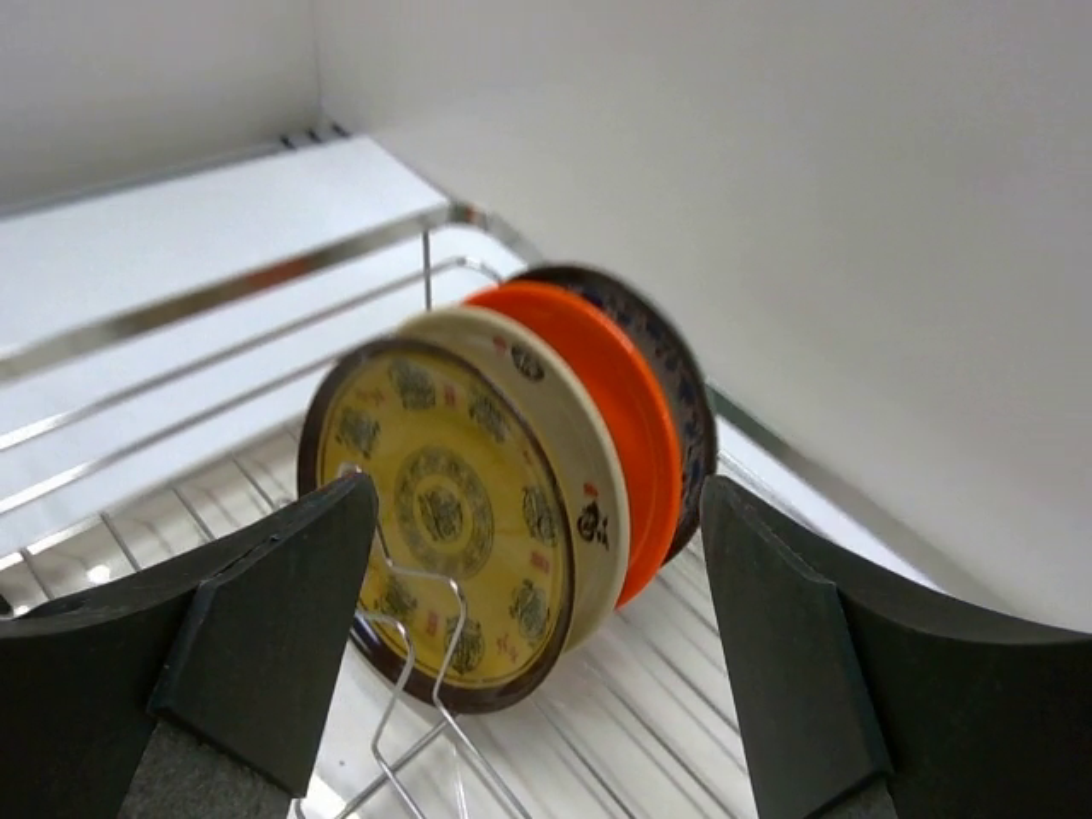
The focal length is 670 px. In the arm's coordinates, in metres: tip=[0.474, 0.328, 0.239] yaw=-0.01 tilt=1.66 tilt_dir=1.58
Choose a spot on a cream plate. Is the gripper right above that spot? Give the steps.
Cream plate: at (524, 367)
Going straight down, the gripper lands at: (461, 762)
Gap right in the picture ≈ 0.001 m
Gap up in the picture ≈ 0.092 m
Picture right, in the arm's axes = (cos(yaw), sin(yaw)) = (cos(-0.01), sin(-0.01)) = (1.000, -0.010)
Picture up, in the arm's axes = (-sin(yaw), cos(yaw)) = (0.010, 1.000)
Move = gap right × picture right + gap up × picture up = 0.001 × (1.000, -0.010) + 0.092 × (0.010, 1.000) = (0.002, 0.092) m
Goal = tip + move = (0.474, 0.328) + (0.002, 0.092) = (0.476, 0.420) m
Distance to move = √(0.002² + 0.092²) = 0.092 m
Lined up (within 0.02 m)? 0.092 ≥ 0.02, so no
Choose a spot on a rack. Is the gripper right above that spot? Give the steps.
Rack: at (632, 732)
Going straight down, the gripper lands at: (461, 762)
Gap right in the picture ≈ 0.077 m
Gap up in the picture ≈ 0.019 m
Picture right, in the arm's axes = (cos(yaw), sin(yaw)) = (cos(-0.01), sin(-0.01)) = (1.000, -0.010)
Picture up, in the arm's axes = (-sin(yaw), cos(yaw)) = (0.010, 1.000)
Move = gap right × picture right + gap up × picture up = 0.077 × (1.000, -0.010) + 0.019 × (0.010, 1.000) = (0.077, 0.018) m
Goal = tip + move = (0.474, 0.328) + (0.077, 0.018) = (0.551, 0.346) m
Distance to move = √(0.077² + 0.018²) = 0.079 m
Lined up (within 0.02 m)? 0.079 ≥ 0.02, so no
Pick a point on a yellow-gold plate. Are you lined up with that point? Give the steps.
Yellow-gold plate: at (471, 507)
Going straight down, the gripper lands at: (461, 762)
Gap right in the picture ≈ -0.011 m
Gap up in the picture ≈ 0.064 m
Picture right, in the arm's axes = (cos(yaw), sin(yaw)) = (cos(-0.01), sin(-0.01)) = (1.000, -0.010)
Picture up, in the arm's axes = (-sin(yaw), cos(yaw)) = (0.010, 1.000)
Move = gap right × picture right + gap up × picture up = -0.011 × (1.000, -0.010) + 0.064 × (0.010, 1.000) = (-0.010, 0.064) m
Goal = tip + move = (0.474, 0.328) + (-0.010, 0.064) = (0.464, 0.392) m
Distance to move = √((-0.010)² + 0.064²) = 0.065 m
Lined up (within 0.02 m)? 0.065 ≥ 0.02, so no
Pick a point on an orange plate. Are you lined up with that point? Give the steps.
Orange plate: at (611, 367)
Going straight down, the gripper lands at: (461, 762)
Gap right in the picture ≈ 0.035 m
Gap up in the picture ≈ 0.102 m
Picture right, in the arm's axes = (cos(yaw), sin(yaw)) = (cos(-0.01), sin(-0.01)) = (1.000, -0.010)
Picture up, in the arm's axes = (-sin(yaw), cos(yaw)) = (0.010, 1.000)
Move = gap right × picture right + gap up × picture up = 0.035 × (1.000, -0.010) + 0.102 × (0.010, 1.000) = (0.036, 0.102) m
Goal = tip + move = (0.474, 0.328) + (0.036, 0.102) = (0.510, 0.430) m
Distance to move = √(0.036² + 0.102²) = 0.108 m
Lined up (within 0.02 m)? 0.108 ≥ 0.02, so no
